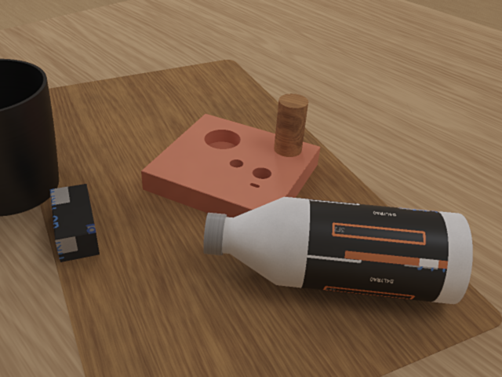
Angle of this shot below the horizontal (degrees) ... 38
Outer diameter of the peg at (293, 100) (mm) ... 26
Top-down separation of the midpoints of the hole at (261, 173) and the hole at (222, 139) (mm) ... 64
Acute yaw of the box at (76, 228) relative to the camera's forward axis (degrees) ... 23
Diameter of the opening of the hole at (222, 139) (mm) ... 35
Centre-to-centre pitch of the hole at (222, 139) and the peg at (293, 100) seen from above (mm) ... 63
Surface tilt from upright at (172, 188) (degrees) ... 0
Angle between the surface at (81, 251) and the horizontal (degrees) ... 90
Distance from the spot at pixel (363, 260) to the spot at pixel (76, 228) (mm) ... 208
